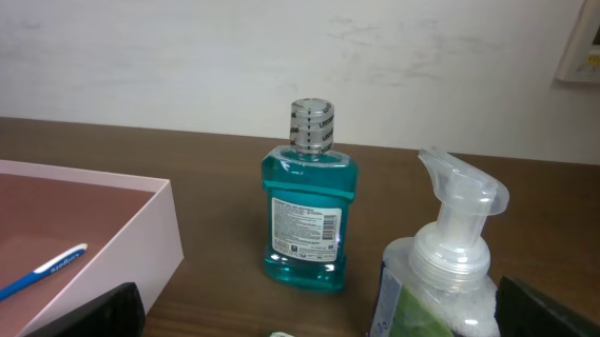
Determine whether pixel (88, 298) or pixel (120, 141) is closer to the camera.
Answer: Pretty sure it's pixel (88, 298).
How far away from the viewer does pixel (46, 122) sit?
Answer: The camera is 0.668 m from pixel (46, 122).
Determine whether pixel (171, 144) is located at a distance greater than 0.3 m from the camera.
Answer: yep
Is it pixel (159, 303) or pixel (288, 82) that's farther from the camera?
Answer: Pixel (288, 82) is more distant.
Looking at this photo, what's the depth of pixel (502, 101)?
Answer: About 0.559 m.
What distance is there between pixel (46, 122) and pixel (171, 144)?
Answer: Estimated: 0.278 m.
